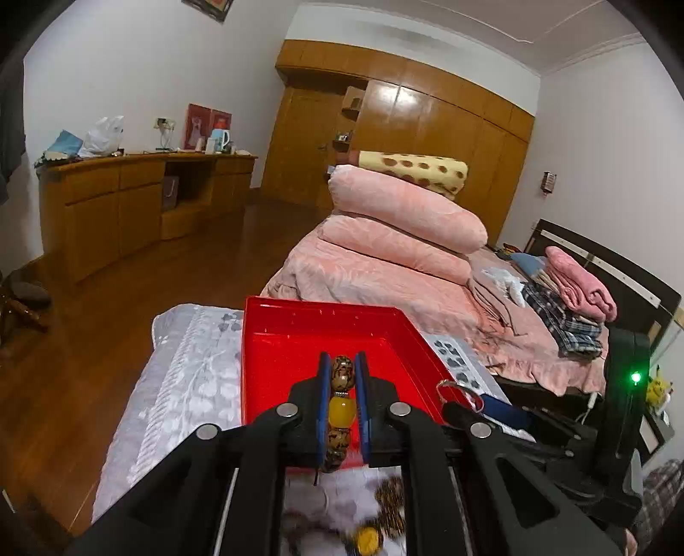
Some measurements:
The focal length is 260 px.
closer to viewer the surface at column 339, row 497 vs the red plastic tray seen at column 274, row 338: surface at column 339, row 497
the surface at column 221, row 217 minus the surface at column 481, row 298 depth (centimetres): 133
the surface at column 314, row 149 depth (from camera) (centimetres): 338
